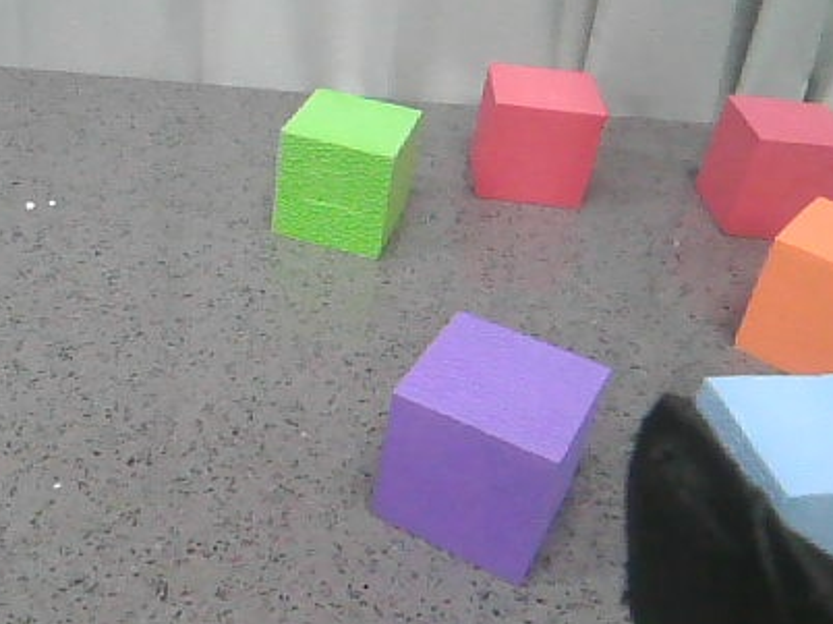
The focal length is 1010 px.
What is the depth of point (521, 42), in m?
0.69
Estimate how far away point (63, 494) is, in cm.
37.7
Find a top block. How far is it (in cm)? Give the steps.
Location: (780, 152)
Opposite edges: (757, 237), (805, 104)
Size in pixels = √((805 - 757)² + (237 - 104)²) = 141 px
Real size ≈ 8.1 cm
Depth = focal length · real size / size in pixels = 1010 · 8.1 / 141 = 58.0 cm
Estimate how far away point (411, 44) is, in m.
0.69
